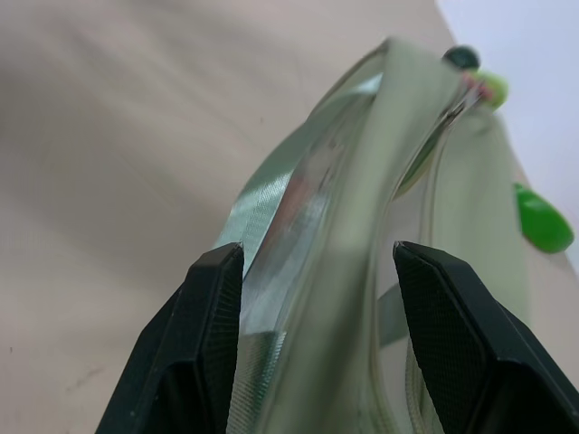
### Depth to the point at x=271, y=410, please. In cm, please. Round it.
About 8 cm

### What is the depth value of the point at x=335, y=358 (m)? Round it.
About 0.09 m

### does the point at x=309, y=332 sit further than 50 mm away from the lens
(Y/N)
Y

